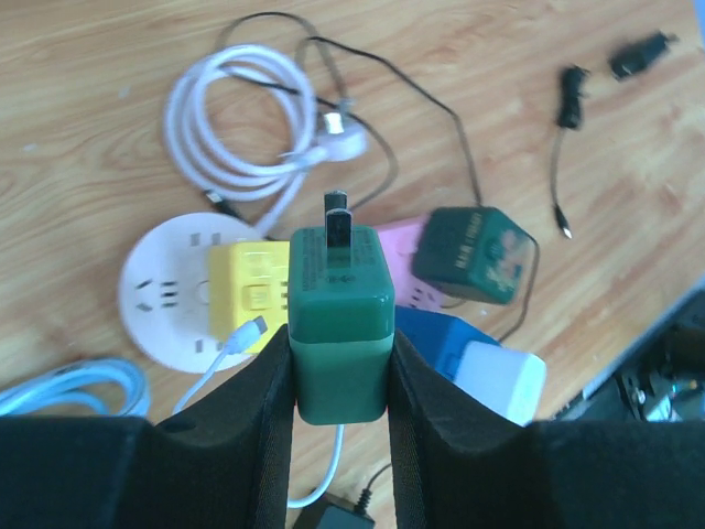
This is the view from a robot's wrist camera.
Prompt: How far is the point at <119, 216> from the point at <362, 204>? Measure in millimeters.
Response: 176

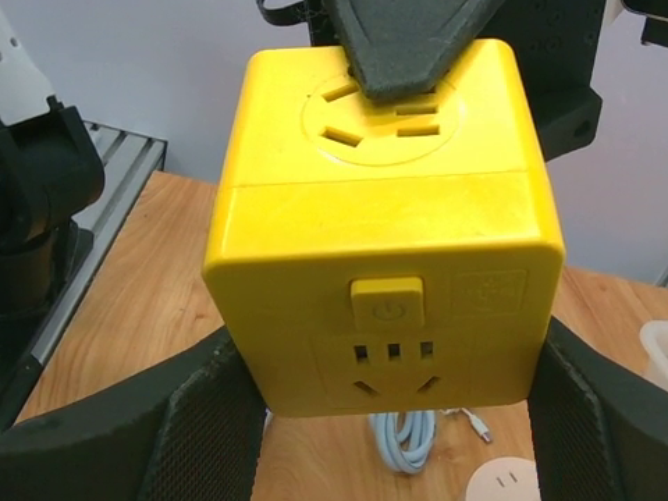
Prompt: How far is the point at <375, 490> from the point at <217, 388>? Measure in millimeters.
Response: 337

